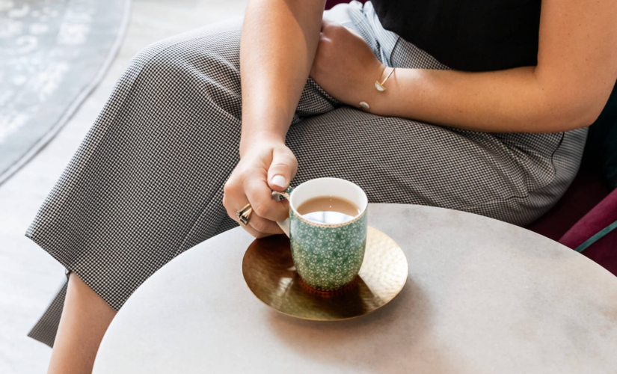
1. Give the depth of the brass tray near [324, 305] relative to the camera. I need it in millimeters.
Maybe 787 mm.
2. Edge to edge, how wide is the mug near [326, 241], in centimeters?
7.4 cm or so.
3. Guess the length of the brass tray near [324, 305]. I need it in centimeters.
My estimate is 16.1 cm.
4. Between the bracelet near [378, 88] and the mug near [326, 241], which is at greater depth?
The bracelet, by depth.
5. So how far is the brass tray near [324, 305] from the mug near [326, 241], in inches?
roughly 2.9 in
